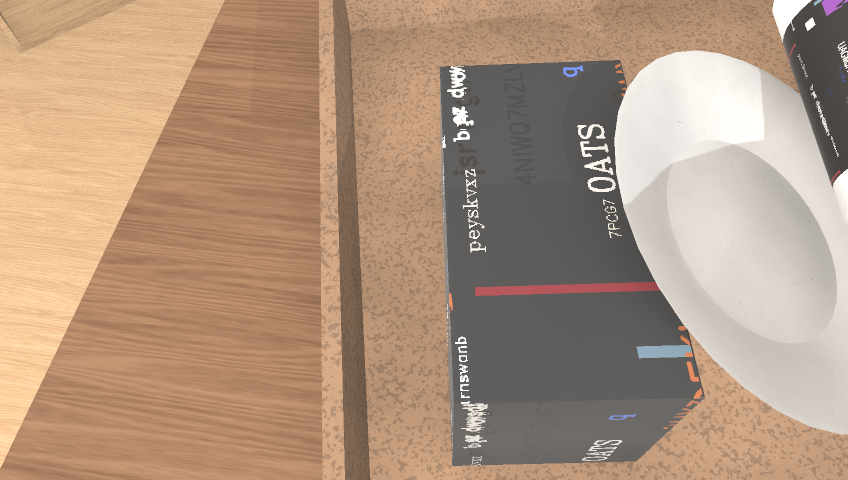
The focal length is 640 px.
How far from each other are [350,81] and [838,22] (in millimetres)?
213

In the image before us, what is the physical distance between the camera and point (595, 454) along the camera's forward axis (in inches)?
9.04

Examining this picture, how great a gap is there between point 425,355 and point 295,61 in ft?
0.632

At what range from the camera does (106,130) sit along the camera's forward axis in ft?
4.487

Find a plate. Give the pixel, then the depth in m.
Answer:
(741,226), 0.229 m

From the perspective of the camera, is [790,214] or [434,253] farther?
[434,253]

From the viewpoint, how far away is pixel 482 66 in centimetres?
24.3

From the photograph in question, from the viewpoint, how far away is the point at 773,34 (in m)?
0.357

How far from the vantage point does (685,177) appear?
22.8 cm

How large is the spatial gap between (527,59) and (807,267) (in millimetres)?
181

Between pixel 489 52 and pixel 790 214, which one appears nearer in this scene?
pixel 790 214

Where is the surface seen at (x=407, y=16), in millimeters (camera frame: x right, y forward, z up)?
(-9, 365, 127)

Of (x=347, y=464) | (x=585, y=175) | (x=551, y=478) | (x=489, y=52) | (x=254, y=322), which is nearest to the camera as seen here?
(x=347, y=464)

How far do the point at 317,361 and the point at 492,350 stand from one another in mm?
109

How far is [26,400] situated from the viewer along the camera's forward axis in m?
1.062

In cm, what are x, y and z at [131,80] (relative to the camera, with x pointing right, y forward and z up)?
(-65.5, 144.4, 35.7)

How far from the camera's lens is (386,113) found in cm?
33.6

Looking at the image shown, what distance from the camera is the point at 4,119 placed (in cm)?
139.4
